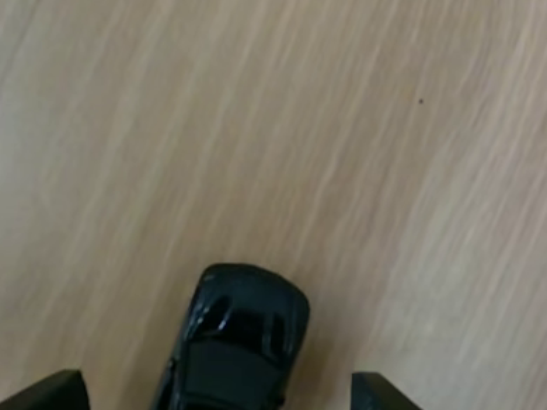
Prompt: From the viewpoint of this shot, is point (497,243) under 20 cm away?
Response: Yep

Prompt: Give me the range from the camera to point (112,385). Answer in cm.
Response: Approximately 13.4 cm.

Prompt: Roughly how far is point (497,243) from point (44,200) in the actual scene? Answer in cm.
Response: roughly 11.7 cm

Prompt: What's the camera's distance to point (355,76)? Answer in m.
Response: Close to 0.143 m.

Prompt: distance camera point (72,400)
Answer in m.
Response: Its depth is about 0.110 m.

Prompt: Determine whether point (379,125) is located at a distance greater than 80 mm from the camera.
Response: Yep

